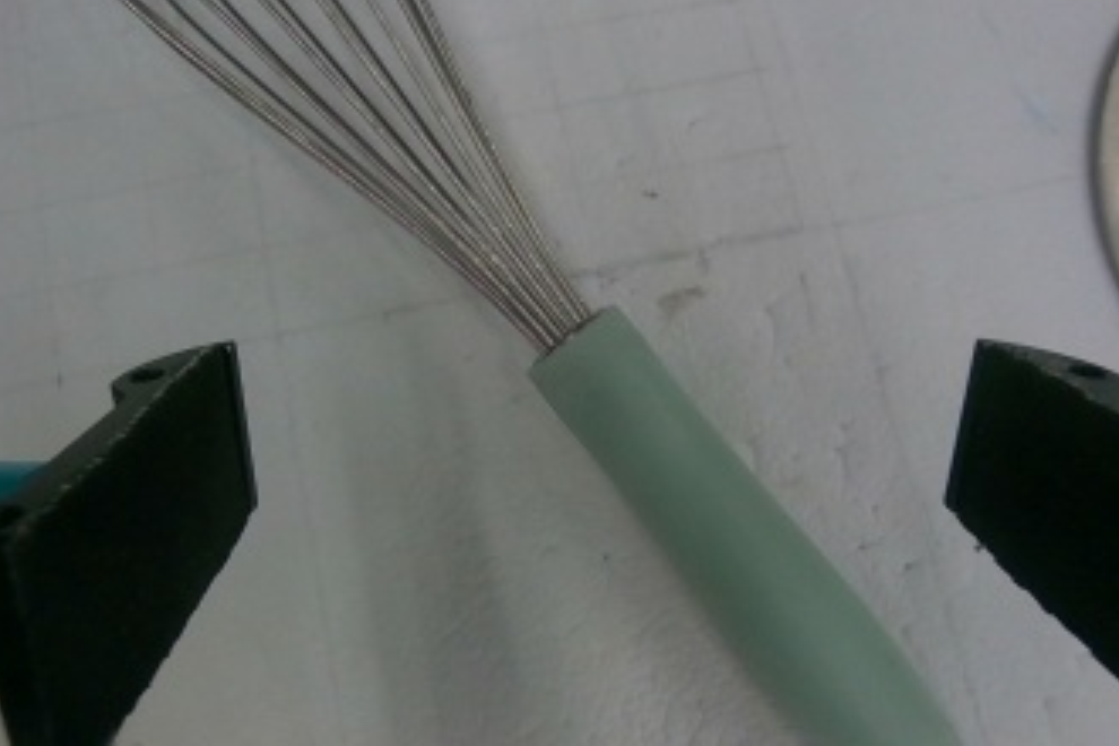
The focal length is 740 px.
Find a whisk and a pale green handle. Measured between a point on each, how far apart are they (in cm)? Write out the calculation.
Whisk: pixel (296, 15), depth ~ 17.2 cm
Pale green handle: pixel (812, 642), depth ~ 13.5 cm
Offset in the image plane ~ 16.9 cm
Depth offset = 17.2 - 13.5 = 3.7 cm
Distance = sqrt(offset in the image plane**2 + depth offset**2) = sqrt(16.9**2 + 3.7**2) = 17.3 cm
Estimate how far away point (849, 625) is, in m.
0.137
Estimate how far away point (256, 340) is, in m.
0.159
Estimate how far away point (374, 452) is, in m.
0.156
